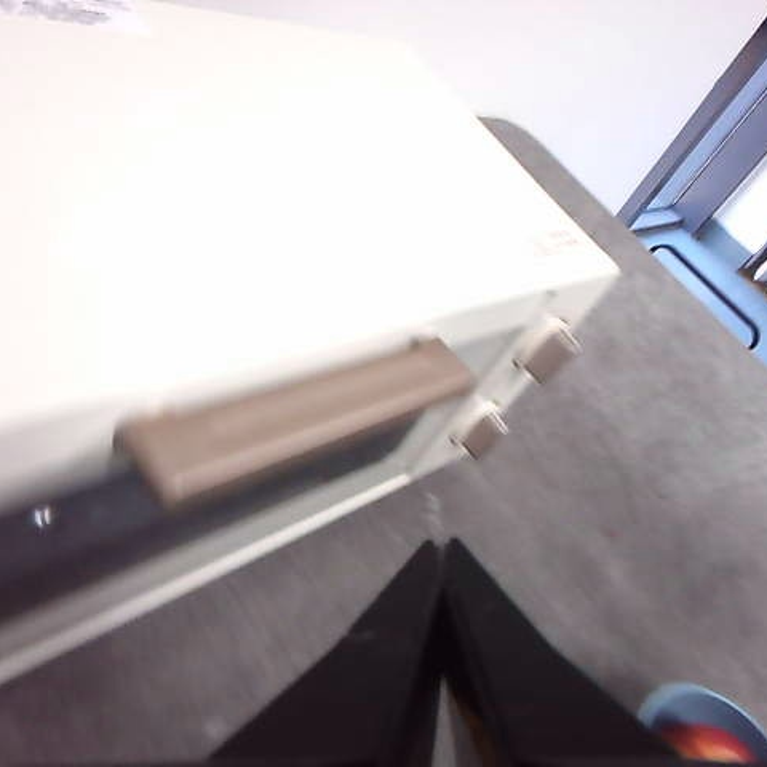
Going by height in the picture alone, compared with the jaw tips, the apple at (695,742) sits lower.
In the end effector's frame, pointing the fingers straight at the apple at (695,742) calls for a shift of 5 inches right and 10 inches down.
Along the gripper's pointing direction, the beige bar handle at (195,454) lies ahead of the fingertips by 3 inches.
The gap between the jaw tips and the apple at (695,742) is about 14 inches.
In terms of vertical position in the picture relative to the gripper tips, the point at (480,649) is further down.
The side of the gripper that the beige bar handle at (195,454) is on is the left.
